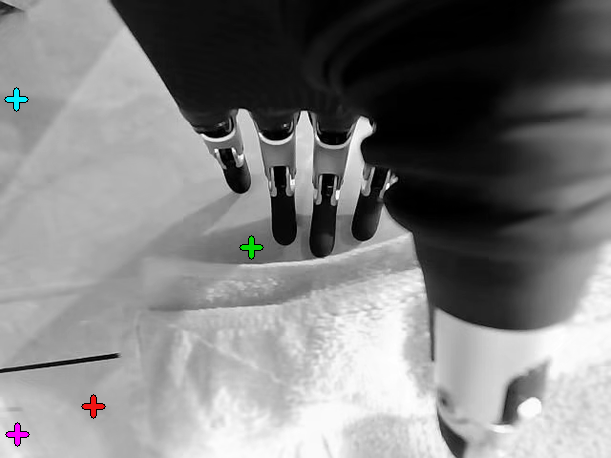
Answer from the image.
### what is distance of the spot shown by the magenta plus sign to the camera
29.3 centimetres.

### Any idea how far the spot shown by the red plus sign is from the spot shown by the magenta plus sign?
11.8 centimetres.

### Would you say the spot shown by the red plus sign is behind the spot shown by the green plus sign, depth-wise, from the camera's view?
Yes.

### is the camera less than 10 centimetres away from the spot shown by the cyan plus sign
No.

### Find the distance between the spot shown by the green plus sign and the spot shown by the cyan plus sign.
21.6 centimetres.

